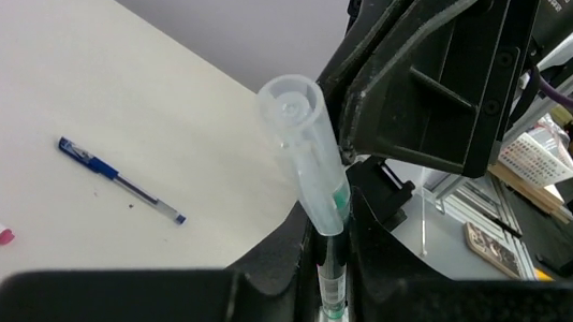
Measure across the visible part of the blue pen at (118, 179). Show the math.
True size ~ 14.8 cm
Endpoints: (59, 142), (185, 220)
Apparent size = sqrt((185 - 59)**2 + (220 - 142)**2) = 148 px
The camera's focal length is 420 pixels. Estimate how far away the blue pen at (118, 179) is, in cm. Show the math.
Depth = focal length * true size / apparent size = 420 * 14.8 / 148 = 42.0 cm
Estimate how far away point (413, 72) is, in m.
0.11
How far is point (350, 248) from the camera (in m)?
0.09
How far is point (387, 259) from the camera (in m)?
0.09
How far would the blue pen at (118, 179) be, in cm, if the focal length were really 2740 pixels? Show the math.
Depth = focal length * true size / apparent size = 2740 * 14.8 / 148 = 274.0 cm
